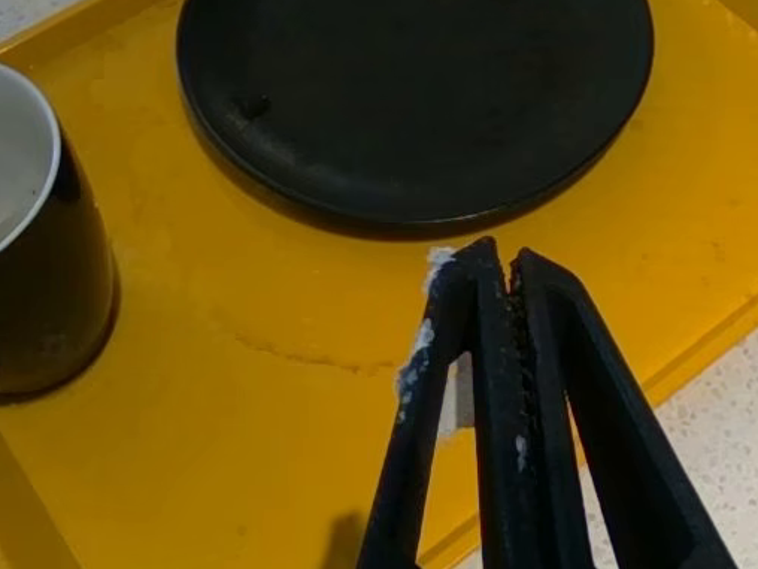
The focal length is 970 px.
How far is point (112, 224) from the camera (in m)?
0.386
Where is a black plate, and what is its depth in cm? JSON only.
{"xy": [418, 24], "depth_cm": 42.5}
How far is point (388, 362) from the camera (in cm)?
35.7
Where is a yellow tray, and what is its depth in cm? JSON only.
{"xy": [126, 512], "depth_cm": 33.2}
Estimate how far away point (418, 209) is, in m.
0.374
